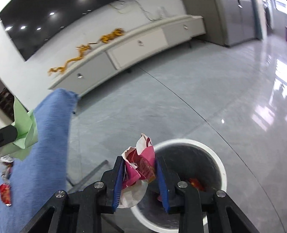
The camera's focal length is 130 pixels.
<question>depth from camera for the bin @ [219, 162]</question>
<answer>264 millimeters</answer>
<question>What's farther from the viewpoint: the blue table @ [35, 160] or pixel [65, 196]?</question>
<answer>the blue table @ [35, 160]</answer>
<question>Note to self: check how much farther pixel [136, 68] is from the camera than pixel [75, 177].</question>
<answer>711 millimeters</answer>
